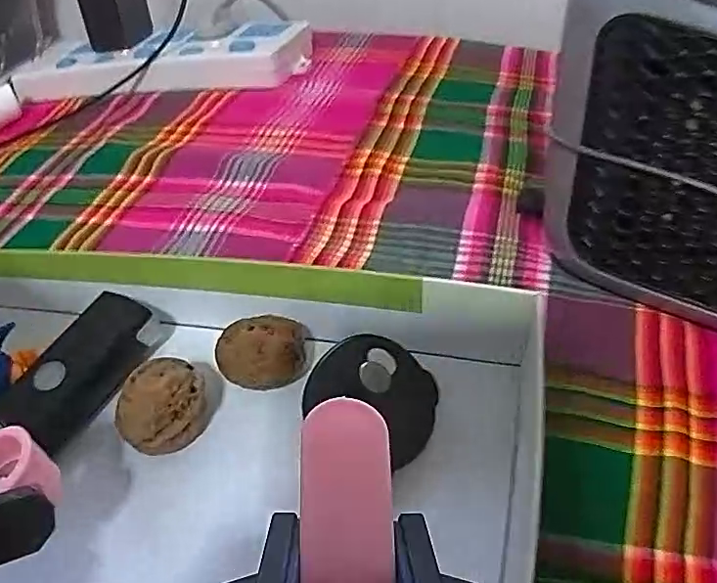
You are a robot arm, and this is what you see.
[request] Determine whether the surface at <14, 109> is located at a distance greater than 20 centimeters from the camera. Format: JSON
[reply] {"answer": true}
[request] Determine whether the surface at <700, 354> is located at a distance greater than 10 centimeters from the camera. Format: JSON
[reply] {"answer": true}
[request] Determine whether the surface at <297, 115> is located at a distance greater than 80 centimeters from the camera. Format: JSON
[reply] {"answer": false}
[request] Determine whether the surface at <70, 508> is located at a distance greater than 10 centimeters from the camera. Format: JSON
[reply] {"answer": true}
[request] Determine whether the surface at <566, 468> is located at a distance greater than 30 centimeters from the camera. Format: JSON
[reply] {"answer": false}
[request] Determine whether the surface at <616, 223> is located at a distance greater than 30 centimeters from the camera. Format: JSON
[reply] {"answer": false}
